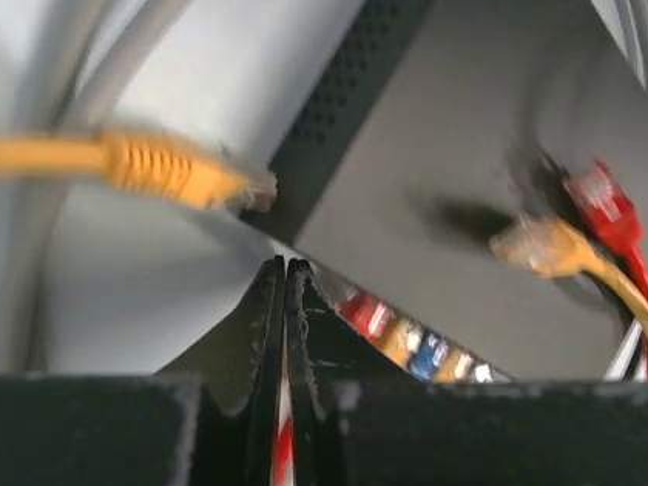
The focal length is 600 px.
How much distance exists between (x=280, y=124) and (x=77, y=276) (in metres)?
0.066

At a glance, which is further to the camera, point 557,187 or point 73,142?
point 557,187

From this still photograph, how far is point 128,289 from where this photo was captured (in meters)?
0.152

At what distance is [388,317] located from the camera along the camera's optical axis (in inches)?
6.76

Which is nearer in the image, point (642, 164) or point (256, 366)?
point (256, 366)

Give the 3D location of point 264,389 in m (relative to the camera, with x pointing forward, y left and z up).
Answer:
(0.081, 0.008, -0.019)

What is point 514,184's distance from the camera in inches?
7.24

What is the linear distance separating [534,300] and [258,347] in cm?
13.6

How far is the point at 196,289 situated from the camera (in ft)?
0.540

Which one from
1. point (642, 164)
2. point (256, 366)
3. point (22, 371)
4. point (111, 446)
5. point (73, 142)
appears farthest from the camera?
point (642, 164)

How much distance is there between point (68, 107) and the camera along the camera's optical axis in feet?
0.412

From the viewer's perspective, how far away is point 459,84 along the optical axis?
15.9 centimetres

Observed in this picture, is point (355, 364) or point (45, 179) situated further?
point (45, 179)

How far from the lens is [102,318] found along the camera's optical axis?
0.149 meters

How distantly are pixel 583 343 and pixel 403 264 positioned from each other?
0.107 m

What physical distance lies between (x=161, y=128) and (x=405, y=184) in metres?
0.062

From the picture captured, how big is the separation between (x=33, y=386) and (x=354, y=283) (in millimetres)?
122

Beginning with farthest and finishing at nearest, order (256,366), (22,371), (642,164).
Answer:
(642,164)
(22,371)
(256,366)

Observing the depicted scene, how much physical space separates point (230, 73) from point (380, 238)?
56mm

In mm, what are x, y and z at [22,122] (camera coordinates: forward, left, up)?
(126, 65, 26)

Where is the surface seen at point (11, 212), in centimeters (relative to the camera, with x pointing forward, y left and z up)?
(12.9, 6.8, 0.7)

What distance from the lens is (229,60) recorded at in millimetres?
152

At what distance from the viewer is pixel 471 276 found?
0.602ft
